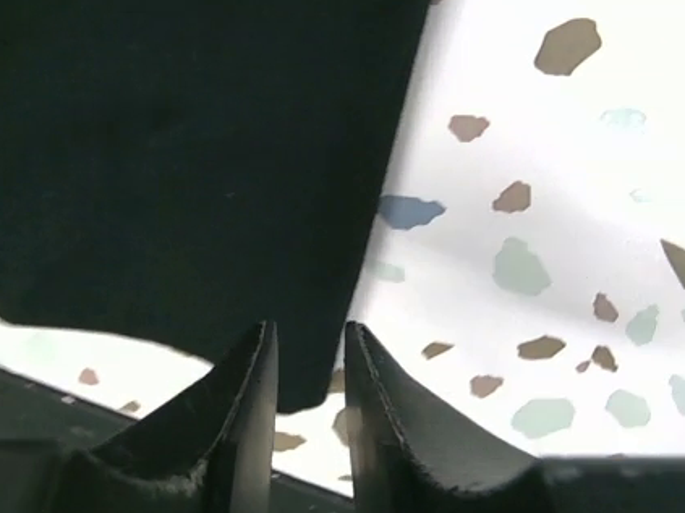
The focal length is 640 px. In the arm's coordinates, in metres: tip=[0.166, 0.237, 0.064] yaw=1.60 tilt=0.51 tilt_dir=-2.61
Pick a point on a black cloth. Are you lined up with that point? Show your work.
Black cloth: at (97, 88)
Spot straight below the gripper: (355, 249)
Error right in the image ≈ -0.079 m
Error up in the image ≈ 0.046 m
Image right, in the arm's axes = (cos(yaw), sin(yaw)) = (cos(1.60), sin(1.60)) = (-0.029, 1.000)
Image up, in the arm's axes = (-sin(yaw), cos(yaw)) = (-1.000, -0.029)
Move = error right * image right + error up * image up = -0.079 * (-0.029, 1.000) + 0.046 * (-1.000, -0.029) = (-0.044, -0.080) m
Target = tip + move = (0.166, 0.237) + (-0.044, -0.080) = (0.122, 0.157) m
Length of the move = sqrt((-0.044)^2 + (-0.080)^2) = 0.091 m
Lined up (within 0.02 m)? 0.091 >= 0.02, so no
